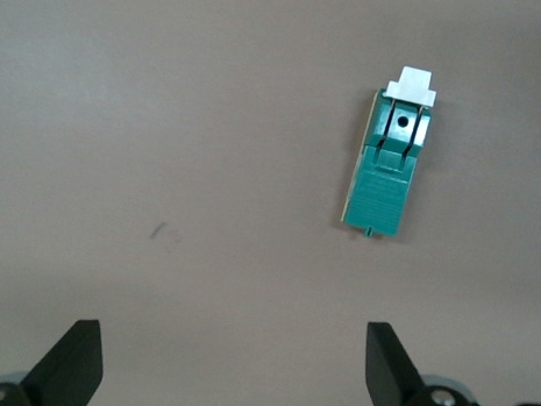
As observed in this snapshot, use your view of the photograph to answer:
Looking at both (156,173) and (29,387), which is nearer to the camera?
(29,387)

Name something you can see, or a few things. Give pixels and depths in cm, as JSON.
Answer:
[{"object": "load switch", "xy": [389, 165], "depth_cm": 37.0}]

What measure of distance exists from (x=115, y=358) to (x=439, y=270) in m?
0.300

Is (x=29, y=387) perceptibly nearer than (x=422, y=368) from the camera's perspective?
Yes

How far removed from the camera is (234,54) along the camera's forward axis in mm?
411

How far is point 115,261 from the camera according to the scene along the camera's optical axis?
41.4cm

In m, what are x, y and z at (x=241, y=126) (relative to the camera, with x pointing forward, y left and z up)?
(0.410, 0.027, 0.071)

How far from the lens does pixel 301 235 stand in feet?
1.335

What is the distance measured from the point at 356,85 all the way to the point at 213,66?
13.3 centimetres

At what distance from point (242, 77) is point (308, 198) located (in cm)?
12.7

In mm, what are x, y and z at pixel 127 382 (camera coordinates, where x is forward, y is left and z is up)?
(413, 130, -162)

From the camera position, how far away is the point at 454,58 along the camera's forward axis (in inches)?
15.81

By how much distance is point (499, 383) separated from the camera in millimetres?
398

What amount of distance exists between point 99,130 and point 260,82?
15.7 centimetres

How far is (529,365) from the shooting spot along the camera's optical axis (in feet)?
1.302

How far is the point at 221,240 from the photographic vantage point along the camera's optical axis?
410 millimetres

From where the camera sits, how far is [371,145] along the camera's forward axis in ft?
1.211
